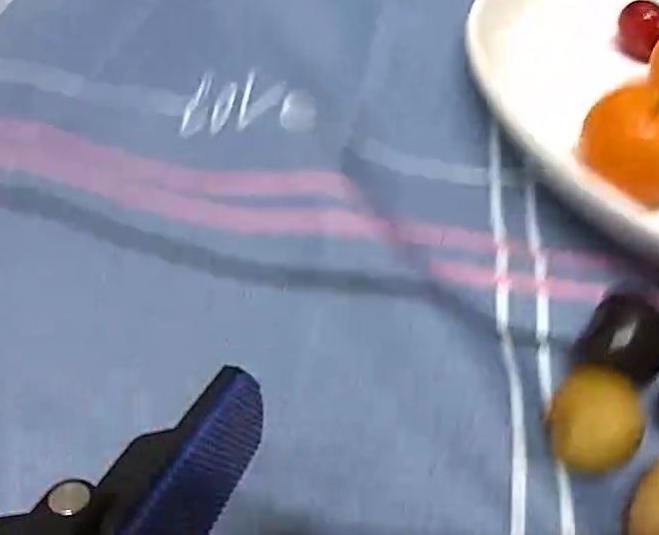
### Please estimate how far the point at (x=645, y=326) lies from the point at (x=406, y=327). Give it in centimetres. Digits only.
7.1

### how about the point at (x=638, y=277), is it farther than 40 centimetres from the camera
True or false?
false

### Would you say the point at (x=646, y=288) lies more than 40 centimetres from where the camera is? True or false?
false

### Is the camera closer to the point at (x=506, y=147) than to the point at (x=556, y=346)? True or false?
false

